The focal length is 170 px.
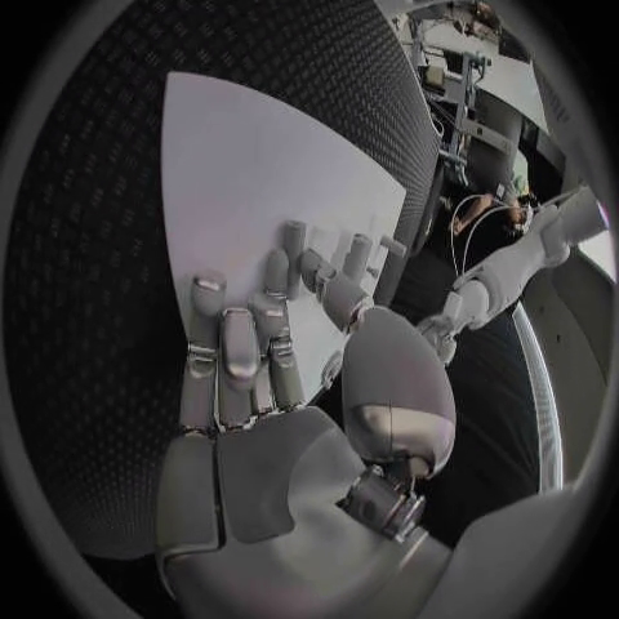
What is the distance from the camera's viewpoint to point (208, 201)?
74 millimetres

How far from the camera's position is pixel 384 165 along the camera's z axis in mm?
194

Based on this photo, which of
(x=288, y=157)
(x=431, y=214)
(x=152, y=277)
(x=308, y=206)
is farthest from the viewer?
(x=431, y=214)

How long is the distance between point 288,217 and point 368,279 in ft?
0.728

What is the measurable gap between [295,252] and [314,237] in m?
0.028

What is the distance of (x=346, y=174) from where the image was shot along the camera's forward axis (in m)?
0.141

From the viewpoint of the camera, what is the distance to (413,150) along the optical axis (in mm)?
247

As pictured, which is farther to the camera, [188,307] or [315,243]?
[315,243]

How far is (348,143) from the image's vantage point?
126mm

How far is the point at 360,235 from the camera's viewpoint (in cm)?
16.8

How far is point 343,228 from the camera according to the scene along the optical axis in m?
0.176

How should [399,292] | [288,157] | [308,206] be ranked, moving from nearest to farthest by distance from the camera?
[288,157] → [308,206] → [399,292]

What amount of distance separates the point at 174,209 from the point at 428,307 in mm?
1683

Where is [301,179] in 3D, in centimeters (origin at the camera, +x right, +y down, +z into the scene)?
(-0.3, -7.2, 11.1)

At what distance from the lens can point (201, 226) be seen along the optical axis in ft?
0.252

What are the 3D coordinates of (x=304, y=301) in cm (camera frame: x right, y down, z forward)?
(-0.1, -0.5, 18.3)

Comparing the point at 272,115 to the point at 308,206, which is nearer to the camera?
the point at 272,115

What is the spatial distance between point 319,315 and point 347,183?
12.9 cm

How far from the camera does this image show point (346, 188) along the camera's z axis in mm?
150

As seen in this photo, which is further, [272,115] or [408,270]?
[408,270]

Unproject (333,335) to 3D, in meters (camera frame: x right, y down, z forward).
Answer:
(0.048, 0.040, 0.298)

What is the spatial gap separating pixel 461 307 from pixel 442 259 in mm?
2158
